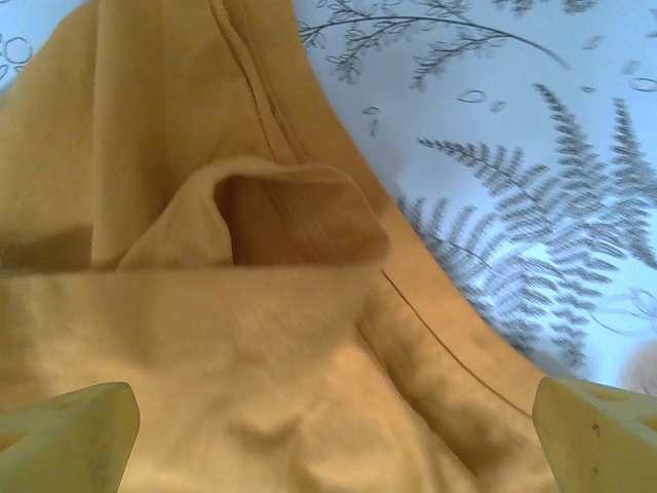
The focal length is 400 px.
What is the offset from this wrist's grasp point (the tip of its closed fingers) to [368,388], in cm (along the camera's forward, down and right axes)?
(3.7, 1.1, 1.1)

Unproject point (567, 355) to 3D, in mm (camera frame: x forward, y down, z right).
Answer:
(144, 40, 85)

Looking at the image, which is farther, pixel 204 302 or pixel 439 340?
pixel 439 340

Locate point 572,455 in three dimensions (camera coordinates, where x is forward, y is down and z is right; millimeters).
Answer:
(81, 43, 49)

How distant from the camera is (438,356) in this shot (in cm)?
13.5

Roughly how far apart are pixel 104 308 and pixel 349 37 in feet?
0.37

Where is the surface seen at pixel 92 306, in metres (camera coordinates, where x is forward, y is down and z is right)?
(0.114, 0.017, -0.069)

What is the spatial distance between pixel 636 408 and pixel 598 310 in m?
0.08

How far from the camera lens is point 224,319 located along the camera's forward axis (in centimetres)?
11.1

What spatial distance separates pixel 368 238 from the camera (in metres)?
0.12

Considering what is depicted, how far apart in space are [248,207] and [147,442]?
0.08 meters

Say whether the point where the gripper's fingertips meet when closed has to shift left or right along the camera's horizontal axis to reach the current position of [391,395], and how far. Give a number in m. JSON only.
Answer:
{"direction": "right", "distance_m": 0.019}

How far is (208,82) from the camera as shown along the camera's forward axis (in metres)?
0.12

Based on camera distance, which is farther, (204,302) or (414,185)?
(414,185)

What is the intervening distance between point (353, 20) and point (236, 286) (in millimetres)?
91

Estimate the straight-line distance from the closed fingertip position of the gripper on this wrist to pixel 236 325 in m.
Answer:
0.04

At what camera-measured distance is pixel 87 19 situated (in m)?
0.12

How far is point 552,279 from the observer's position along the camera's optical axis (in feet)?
0.46

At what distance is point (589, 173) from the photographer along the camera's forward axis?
0.14 m

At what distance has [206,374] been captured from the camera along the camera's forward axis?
11.7 cm

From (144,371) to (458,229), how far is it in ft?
0.36

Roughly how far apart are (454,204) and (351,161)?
38 millimetres

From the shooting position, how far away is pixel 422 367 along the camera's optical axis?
0.14 meters

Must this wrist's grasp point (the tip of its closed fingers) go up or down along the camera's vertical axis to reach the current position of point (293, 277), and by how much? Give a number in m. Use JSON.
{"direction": "up", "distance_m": 0.027}

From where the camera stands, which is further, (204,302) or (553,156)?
(553,156)
